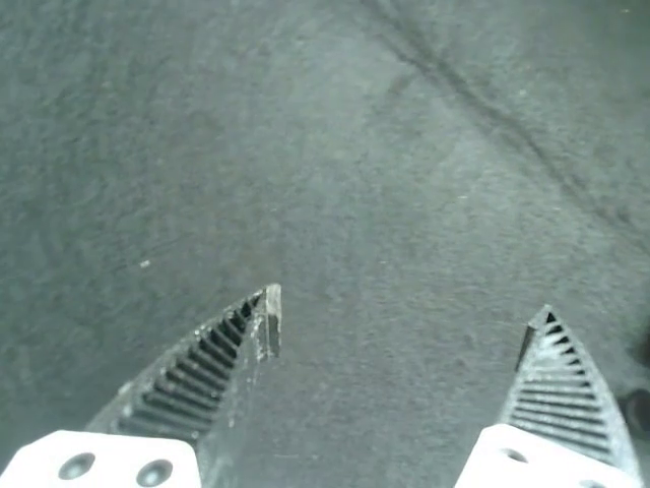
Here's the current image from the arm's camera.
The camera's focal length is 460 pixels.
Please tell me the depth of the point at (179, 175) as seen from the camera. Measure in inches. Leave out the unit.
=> 6.0
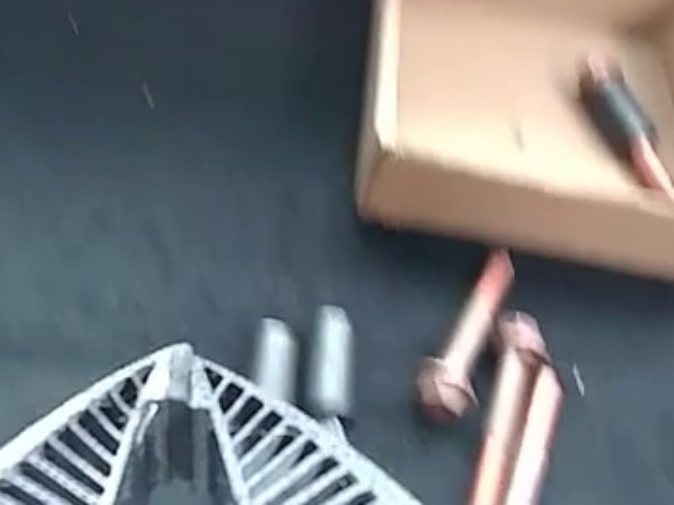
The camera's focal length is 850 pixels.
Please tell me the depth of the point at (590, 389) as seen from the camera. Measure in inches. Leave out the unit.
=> 12.7
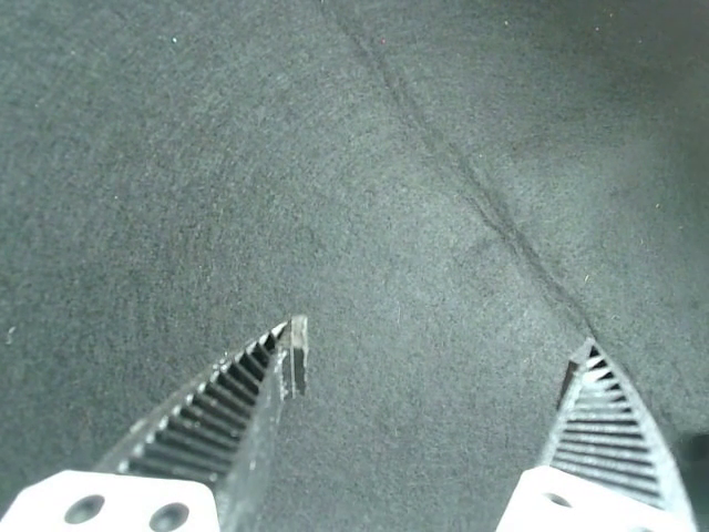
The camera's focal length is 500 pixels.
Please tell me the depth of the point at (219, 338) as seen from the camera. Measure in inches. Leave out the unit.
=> 6.5
